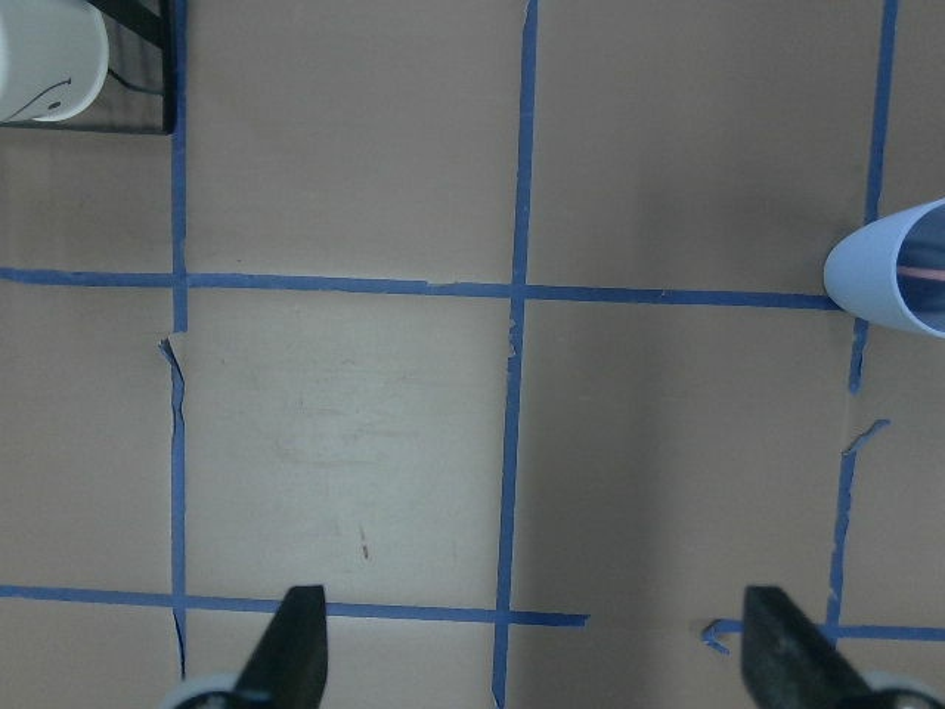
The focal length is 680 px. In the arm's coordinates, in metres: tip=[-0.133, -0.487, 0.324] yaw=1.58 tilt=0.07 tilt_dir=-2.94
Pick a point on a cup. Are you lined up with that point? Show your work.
Cup: pixel (894, 273)
Where the gripper would land: (504, 416)
Offset right in the image ≈ 0.215 m
Offset up in the image ≈ 0.089 m
Image right, in the arm's axes = (cos(yaw), sin(yaw)) = (cos(1.58), sin(1.58)) = (-0.009, 1.000)
Image up, in the arm's axes = (-sin(yaw), cos(yaw)) = (-1.000, -0.009)
Move = offset right * image right + offset up * image up = 0.215 * (-0.009, 1.000) + 0.089 * (-1.000, -0.009) = (-0.091, 0.214) m
Goal = tip + move = (-0.133, -0.487) + (-0.091, 0.214) = (-0.224, -0.273) m
Distance to move = sqrt((-0.091)^2 + 0.214^2) = 0.233 m
Lined up (within 0.02 m)? 0.233 >= 0.02, so no
